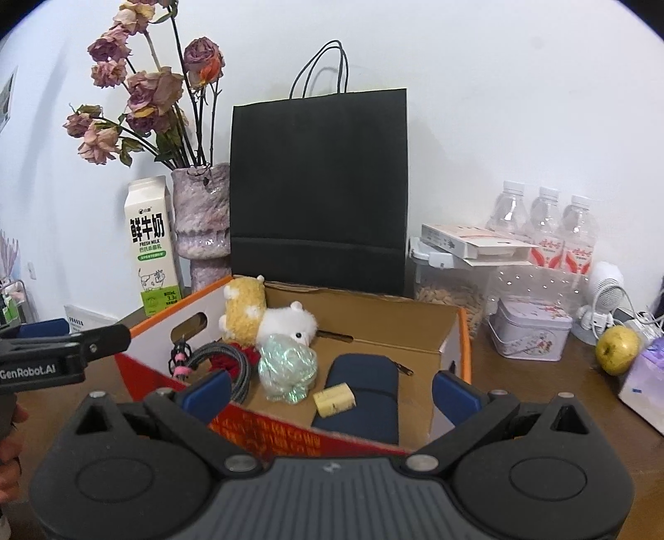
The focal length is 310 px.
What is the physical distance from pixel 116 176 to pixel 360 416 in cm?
77.2

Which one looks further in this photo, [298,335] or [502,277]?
[502,277]

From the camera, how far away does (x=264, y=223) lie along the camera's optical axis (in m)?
0.410

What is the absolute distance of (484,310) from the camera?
0.386 m

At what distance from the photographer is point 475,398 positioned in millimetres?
91

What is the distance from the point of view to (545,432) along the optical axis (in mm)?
59

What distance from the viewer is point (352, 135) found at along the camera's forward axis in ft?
1.087

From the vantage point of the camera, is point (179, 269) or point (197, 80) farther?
point (179, 269)

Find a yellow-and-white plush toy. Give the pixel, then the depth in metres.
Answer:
(266, 315), 0.362 metres

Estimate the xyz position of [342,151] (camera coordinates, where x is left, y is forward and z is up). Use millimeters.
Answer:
(-10, 344, 178)

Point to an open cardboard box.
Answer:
(452, 332)

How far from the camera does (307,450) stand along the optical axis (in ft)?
0.608

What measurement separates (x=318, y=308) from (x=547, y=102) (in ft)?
1.583

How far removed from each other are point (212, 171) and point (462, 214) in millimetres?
381

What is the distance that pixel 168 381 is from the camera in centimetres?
21.4

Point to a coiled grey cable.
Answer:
[228, 362]

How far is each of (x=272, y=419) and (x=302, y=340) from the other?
173mm

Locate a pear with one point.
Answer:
(618, 349)

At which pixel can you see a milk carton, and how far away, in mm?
[152,245], 425 mm

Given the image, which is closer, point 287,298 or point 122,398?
point 122,398

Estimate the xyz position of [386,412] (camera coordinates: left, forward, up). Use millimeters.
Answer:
(-45, 247, -96)

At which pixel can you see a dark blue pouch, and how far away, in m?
(364, 386), 0.273 m

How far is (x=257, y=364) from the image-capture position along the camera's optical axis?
0.322 meters
